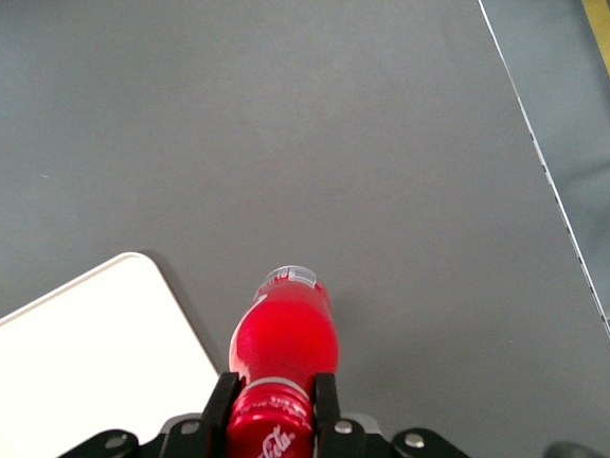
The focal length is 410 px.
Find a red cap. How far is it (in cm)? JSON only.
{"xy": [269, 432], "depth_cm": 11.5}
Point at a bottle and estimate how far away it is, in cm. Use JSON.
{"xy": [284, 341], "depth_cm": 16.2}
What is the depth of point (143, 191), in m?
0.511
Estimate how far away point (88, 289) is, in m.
0.534
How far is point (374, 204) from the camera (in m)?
0.494
